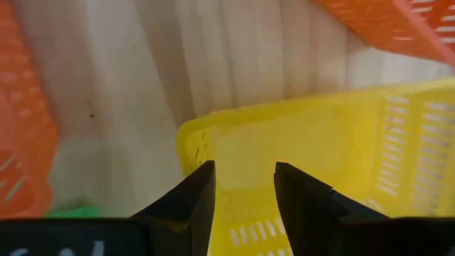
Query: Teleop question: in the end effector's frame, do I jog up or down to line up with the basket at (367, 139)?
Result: down
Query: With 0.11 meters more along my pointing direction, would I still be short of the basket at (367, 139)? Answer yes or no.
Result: no
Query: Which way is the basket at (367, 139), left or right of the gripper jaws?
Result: right
